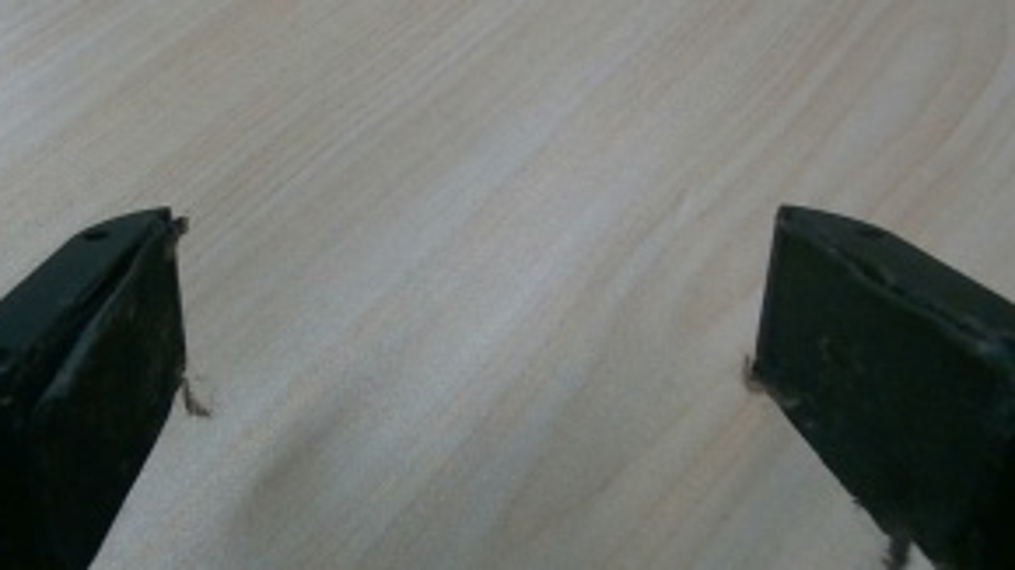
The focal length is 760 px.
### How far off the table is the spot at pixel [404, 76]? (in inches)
Approximately 0.0 in

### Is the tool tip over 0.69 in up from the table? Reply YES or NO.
YES

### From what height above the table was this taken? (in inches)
Approximately 5.1 in

